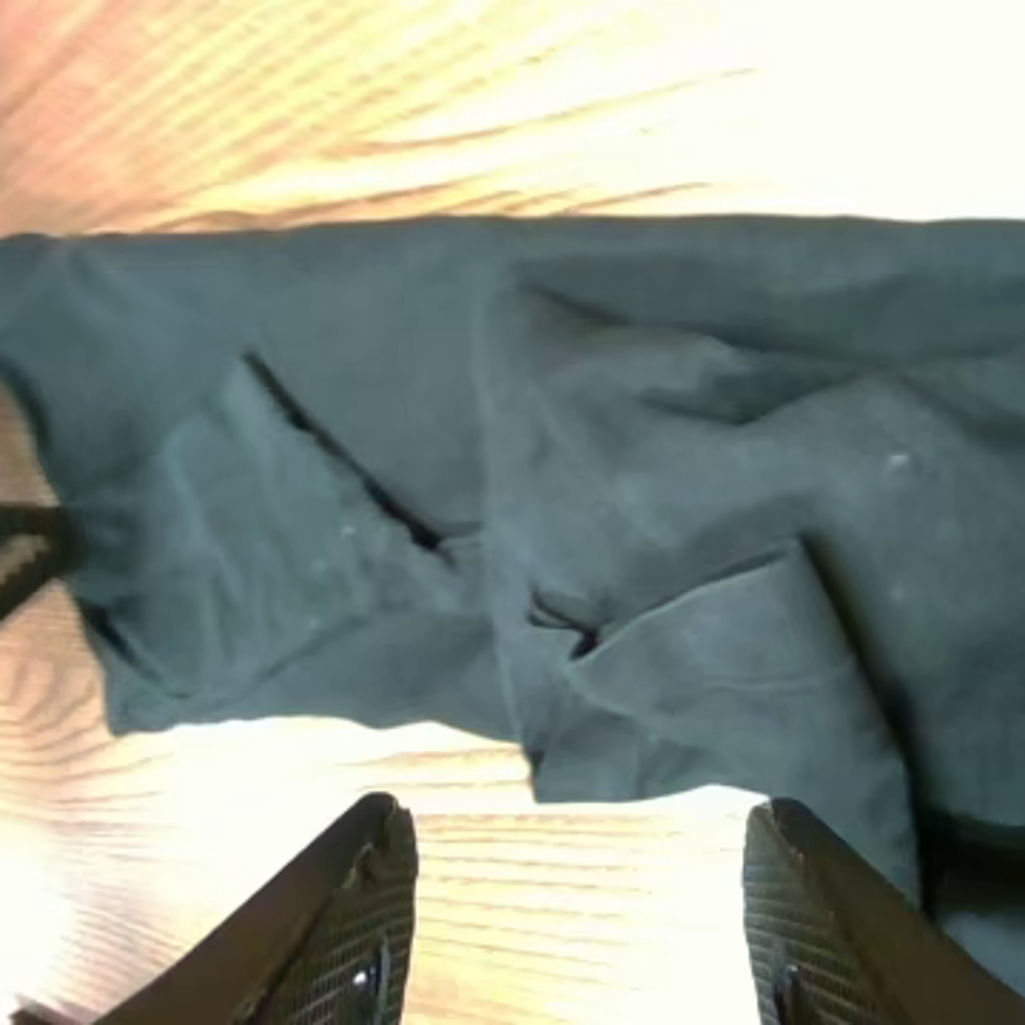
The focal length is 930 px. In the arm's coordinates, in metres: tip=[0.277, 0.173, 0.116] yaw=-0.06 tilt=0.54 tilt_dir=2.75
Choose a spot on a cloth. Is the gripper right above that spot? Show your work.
Cloth: pixel (841, 513)
Where the gripper would land: (833, 573)
Gap right in the picture ≈ 0.000 m
Gap up in the picture ≈ 0.012 m
Picture right, in the arm's axes = (cos(yaw), sin(yaw)) = (cos(-0.06), sin(-0.06)) = (0.998, -0.060)
Picture up, in the arm's axes = (-sin(yaw), cos(yaw)) = (0.060, 0.998)
Move = gap right × picture right + gap up × picture up = 0.000 × (0.998, -0.060) + 0.012 × (0.060, 0.998) = (0.001, 0.012) m
Target = tip + move = (0.277, 0.173) + (0.001, 0.012) = (0.278, 0.185) m
Distance to move = √(0.001² + 0.012²) = 0.012 m
Lined up (within 0.02 m)? 0.012 < 0.02, so yes
